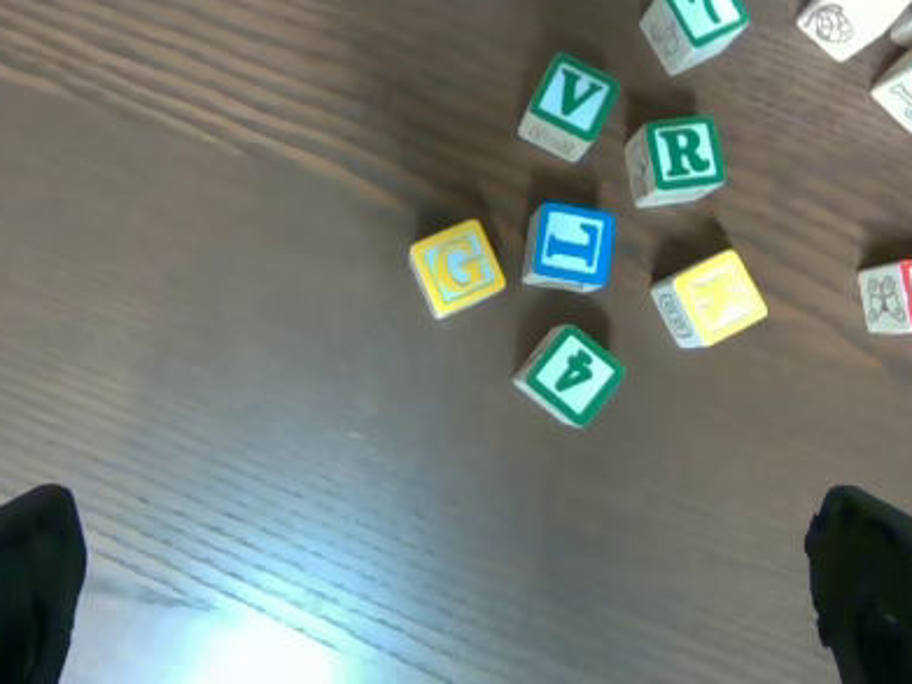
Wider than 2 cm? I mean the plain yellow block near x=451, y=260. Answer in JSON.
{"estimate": true}
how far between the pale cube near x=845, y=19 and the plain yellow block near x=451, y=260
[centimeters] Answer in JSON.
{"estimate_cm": 20.7}
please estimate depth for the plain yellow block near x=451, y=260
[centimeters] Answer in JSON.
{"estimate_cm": 30.3}
